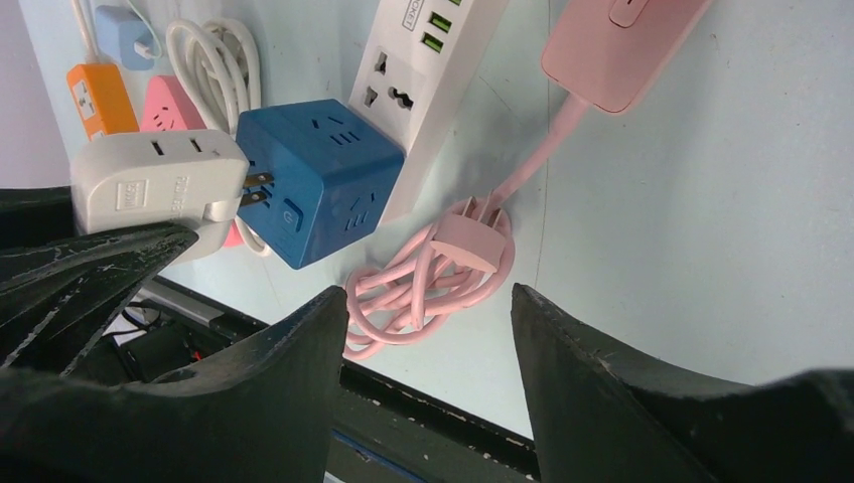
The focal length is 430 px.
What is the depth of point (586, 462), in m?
0.08
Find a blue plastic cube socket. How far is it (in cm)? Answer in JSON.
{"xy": [333, 161], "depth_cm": 19.4}
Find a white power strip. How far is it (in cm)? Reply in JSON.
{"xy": [431, 34], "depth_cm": 20.2}
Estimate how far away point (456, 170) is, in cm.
25.3
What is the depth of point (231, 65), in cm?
29.8
